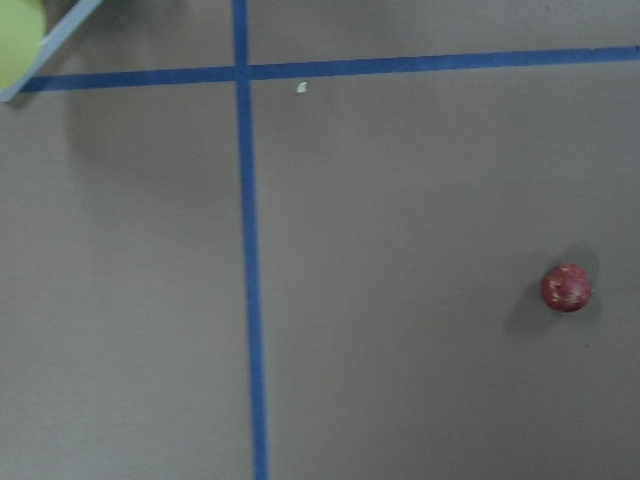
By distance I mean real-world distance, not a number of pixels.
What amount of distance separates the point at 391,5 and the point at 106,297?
0.270m

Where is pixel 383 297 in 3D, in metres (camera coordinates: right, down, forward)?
(0.043, 0.038, 0.353)

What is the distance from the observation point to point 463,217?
1.153 feet

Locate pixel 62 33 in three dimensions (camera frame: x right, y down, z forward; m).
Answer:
(-0.165, -0.132, 0.345)

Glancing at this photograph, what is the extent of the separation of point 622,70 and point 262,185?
0.825 ft

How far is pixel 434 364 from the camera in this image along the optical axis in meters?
0.353

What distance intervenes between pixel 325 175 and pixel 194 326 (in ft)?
0.437

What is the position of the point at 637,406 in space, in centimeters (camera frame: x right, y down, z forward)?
(21.6, 11.3, 35.2)

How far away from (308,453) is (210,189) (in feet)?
0.617

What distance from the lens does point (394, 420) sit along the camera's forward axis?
35.4cm

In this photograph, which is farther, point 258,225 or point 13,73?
point 258,225

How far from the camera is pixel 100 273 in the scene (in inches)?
14.00

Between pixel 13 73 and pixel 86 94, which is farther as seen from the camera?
pixel 86 94

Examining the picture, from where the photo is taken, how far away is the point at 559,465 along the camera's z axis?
13.91 inches

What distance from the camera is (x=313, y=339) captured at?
0.354 metres

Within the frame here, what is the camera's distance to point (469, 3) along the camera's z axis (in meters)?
0.349

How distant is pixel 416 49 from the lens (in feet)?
1.149

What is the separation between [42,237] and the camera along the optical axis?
0.356 m

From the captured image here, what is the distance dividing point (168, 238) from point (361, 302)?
135 millimetres

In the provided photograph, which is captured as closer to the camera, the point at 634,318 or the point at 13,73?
the point at 13,73

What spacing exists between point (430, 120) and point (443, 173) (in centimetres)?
3.6
